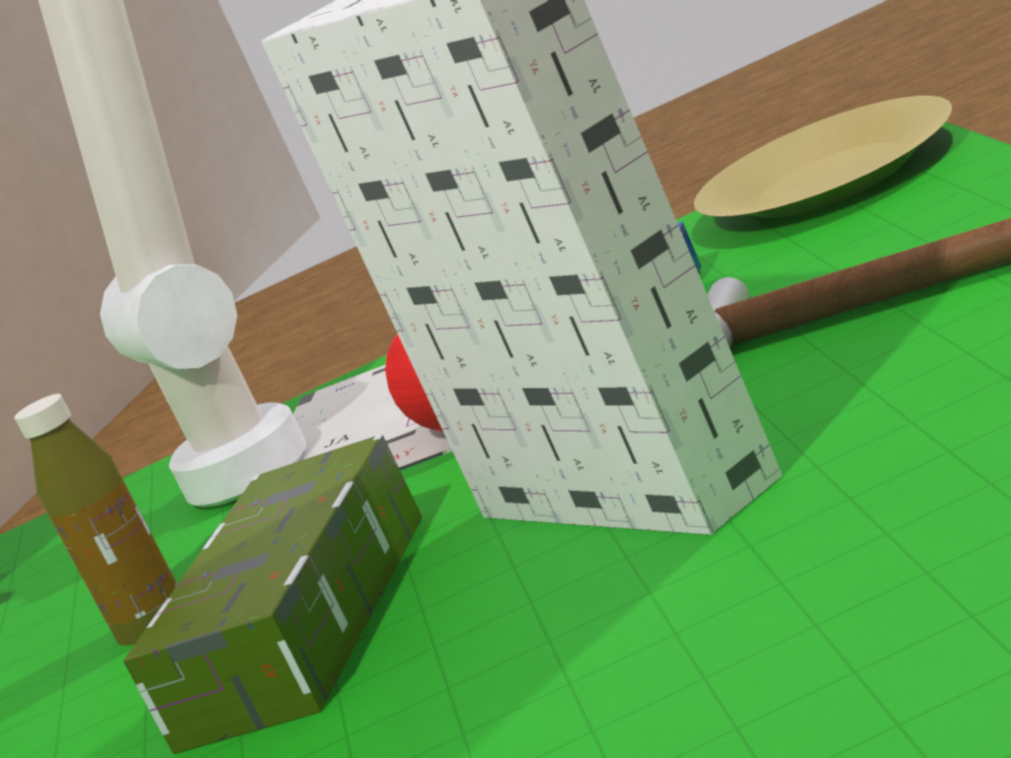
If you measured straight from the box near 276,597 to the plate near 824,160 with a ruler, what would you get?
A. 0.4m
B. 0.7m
B
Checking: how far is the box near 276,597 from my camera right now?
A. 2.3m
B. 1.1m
B
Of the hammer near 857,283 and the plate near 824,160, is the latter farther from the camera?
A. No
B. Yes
B
